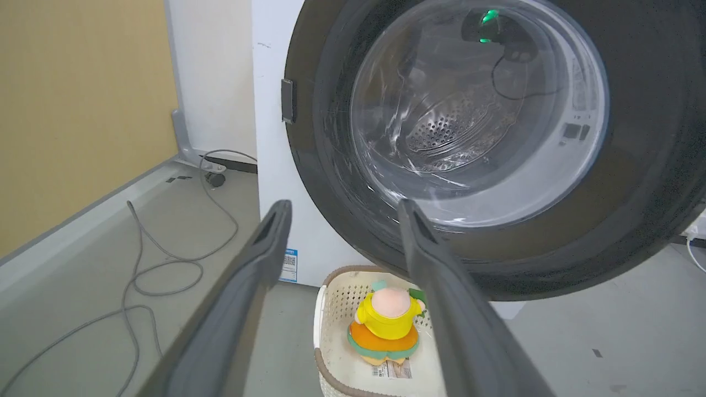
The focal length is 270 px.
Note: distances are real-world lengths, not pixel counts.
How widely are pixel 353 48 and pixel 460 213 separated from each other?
33.9cm

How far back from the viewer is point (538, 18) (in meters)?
0.343

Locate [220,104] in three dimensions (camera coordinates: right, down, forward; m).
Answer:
(-0.489, -0.327, 1.006)

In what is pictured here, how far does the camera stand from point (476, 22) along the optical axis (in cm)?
36.9

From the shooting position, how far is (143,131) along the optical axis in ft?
2.864

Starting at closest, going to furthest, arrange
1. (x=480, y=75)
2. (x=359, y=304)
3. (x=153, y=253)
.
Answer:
(x=480, y=75) < (x=359, y=304) < (x=153, y=253)

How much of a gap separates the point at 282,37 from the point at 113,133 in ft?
2.350

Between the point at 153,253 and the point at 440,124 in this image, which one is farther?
the point at 153,253

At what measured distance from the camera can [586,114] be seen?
0.396m

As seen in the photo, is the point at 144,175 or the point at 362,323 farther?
the point at 144,175

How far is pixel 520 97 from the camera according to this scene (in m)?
0.422

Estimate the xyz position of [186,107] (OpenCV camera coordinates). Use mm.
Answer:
(-632, -324, 1024)

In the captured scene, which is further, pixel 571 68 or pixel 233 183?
pixel 233 183

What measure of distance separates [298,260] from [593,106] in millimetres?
600

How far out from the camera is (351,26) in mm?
357

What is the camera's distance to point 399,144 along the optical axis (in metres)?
0.494

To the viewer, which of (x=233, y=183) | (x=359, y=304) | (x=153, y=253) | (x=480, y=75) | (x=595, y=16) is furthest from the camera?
(x=233, y=183)

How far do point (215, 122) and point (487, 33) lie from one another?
38.73 inches

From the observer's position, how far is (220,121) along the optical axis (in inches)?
41.00

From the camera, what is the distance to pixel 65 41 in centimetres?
59.4

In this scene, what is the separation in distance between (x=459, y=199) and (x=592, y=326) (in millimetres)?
576

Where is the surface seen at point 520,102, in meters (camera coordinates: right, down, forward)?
(0.271, -0.143, 0.427)

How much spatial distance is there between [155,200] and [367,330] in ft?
2.777
